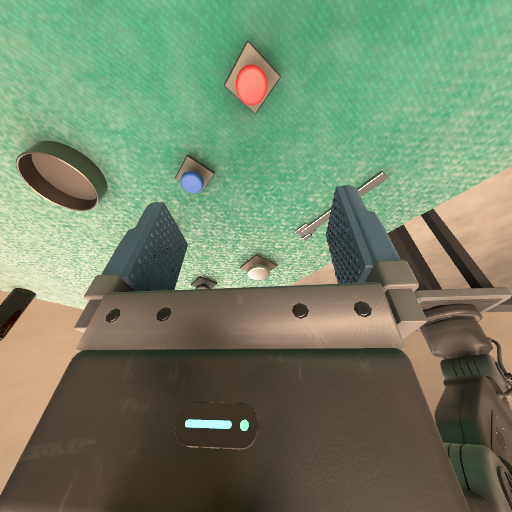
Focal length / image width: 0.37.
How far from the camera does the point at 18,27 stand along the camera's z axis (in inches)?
9.03

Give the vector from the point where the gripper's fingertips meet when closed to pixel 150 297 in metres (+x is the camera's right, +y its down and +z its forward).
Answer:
(-0.033, 0.037, -0.058)

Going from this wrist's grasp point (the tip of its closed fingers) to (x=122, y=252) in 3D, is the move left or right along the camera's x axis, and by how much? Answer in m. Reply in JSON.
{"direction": "left", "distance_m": 0.058}

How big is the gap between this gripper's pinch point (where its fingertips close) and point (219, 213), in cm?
31.7

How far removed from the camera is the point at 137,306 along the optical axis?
7.0 centimetres

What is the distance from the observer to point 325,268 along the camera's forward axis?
195.1 cm

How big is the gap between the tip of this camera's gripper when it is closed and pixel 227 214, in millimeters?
315

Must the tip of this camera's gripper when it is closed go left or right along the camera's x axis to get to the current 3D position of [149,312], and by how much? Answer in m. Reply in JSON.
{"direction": "left", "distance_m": 0.032}

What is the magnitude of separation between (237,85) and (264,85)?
3.0 cm

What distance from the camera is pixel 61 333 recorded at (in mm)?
2017

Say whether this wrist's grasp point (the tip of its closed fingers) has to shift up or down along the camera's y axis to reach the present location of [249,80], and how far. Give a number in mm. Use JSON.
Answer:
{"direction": "up", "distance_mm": 172}

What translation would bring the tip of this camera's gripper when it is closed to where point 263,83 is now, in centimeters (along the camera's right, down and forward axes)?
(1.2, -17.0, 10.4)

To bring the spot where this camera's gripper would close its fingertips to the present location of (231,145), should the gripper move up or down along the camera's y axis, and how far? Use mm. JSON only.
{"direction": "up", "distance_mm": 149}

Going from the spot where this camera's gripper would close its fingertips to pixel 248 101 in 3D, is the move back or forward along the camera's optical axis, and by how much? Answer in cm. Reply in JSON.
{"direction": "forward", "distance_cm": 11.7}

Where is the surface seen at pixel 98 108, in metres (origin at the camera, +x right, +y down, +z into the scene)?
(-0.217, -0.204, 0.288)

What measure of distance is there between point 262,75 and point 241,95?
0.030 metres

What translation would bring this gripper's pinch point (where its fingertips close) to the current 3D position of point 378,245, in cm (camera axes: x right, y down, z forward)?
(5.1, 1.8, -4.8)

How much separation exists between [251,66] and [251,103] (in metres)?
0.033

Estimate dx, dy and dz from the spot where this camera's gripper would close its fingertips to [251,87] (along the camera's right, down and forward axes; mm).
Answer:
(-2, -168, 107)

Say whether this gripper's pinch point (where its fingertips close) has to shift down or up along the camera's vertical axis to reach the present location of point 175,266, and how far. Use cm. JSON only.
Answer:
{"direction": "down", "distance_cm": 2.9}
